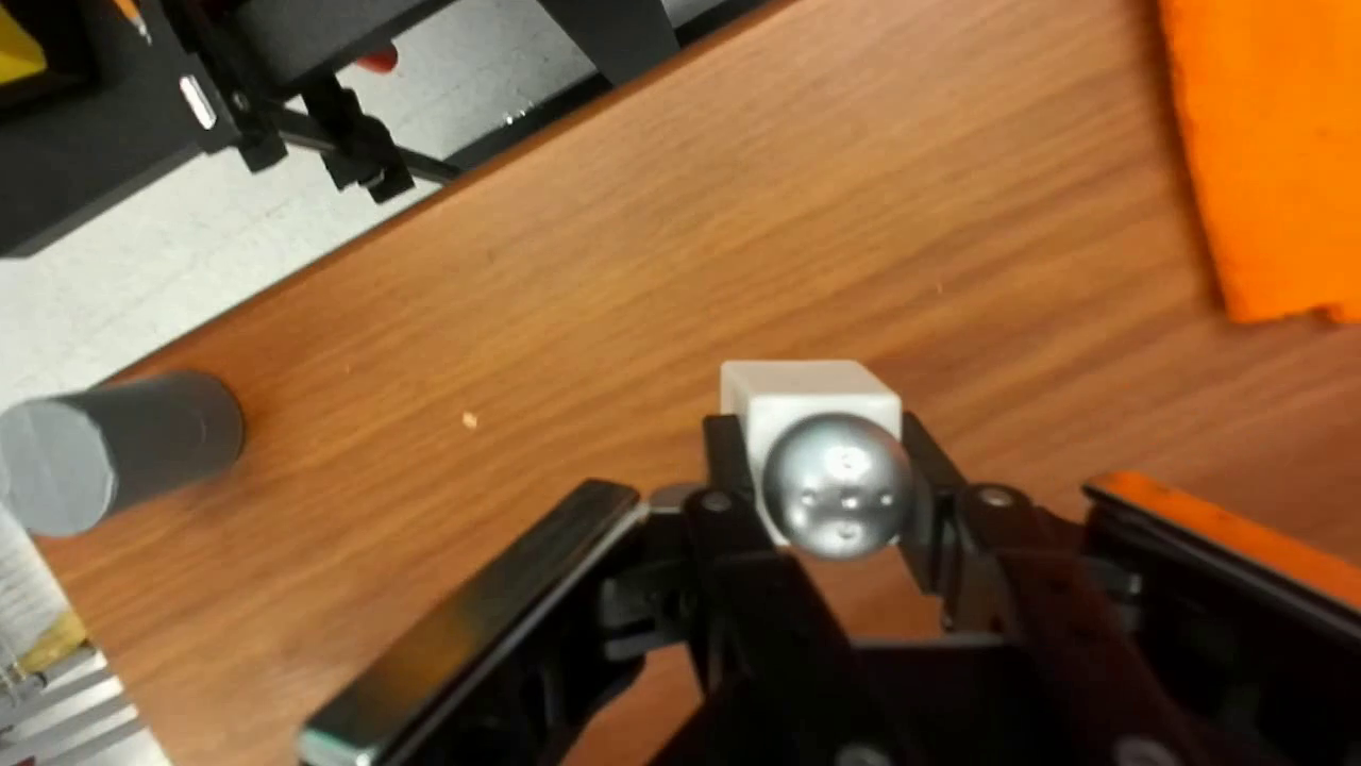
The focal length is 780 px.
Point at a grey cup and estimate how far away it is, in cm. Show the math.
Location: (160, 446)
Endpoints: (107, 386), (131, 506)
Size in the image = √((131 - 107)² + (506 - 386)²) = 122 px
True size ≈ 3.9 cm
Distance = focal length · true size / size in the image = 780 · 3.9 / 122 = 24.9 cm
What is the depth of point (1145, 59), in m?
0.241
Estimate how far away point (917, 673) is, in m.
0.090
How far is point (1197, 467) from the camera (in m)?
0.261
